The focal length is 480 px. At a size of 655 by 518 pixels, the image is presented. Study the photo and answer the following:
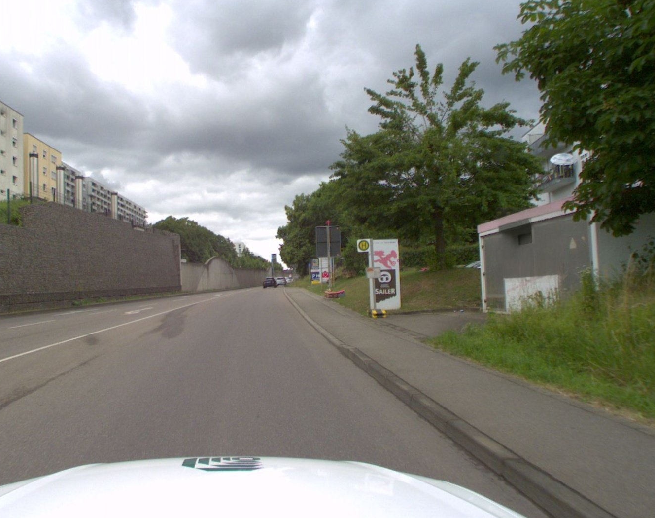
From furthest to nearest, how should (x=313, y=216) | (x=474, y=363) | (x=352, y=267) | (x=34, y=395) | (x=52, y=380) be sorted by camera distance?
(x=313, y=216) → (x=352, y=267) → (x=474, y=363) → (x=52, y=380) → (x=34, y=395)

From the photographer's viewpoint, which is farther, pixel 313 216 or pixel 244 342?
pixel 313 216

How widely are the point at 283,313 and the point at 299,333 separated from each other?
6.39m

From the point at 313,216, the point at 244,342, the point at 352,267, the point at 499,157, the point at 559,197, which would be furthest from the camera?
the point at 313,216

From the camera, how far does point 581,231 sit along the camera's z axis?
11.8 metres

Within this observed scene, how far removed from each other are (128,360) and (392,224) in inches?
533

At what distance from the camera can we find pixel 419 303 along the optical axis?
17.4 m

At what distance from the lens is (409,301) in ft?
56.9

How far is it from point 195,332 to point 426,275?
1044cm

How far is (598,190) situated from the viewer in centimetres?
995

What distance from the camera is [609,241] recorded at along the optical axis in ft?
37.0

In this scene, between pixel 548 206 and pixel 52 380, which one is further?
pixel 548 206

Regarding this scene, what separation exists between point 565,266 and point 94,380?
10475mm

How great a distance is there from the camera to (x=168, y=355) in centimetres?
864

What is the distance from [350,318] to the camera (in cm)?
1513

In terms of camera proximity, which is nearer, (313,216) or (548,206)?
(548,206)

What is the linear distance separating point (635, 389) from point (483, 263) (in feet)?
35.3

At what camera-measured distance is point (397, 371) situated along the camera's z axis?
23.1 feet

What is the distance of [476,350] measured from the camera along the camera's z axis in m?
8.44

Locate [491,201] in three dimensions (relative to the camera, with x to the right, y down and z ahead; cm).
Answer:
(644, -235, 2226)

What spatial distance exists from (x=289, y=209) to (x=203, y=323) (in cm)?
5791

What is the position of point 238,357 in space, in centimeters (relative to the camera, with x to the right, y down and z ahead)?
(-168, 180, 865)

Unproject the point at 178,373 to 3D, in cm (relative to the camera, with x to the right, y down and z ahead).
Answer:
(-232, 176, 704)
